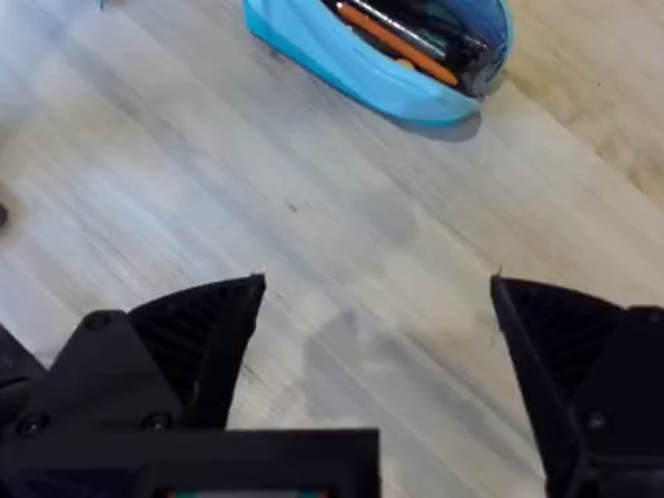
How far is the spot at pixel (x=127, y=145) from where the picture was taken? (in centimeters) 46.1
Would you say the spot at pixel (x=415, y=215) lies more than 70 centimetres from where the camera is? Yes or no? No.
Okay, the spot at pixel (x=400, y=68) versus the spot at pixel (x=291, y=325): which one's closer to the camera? spot at pixel (x=400, y=68)
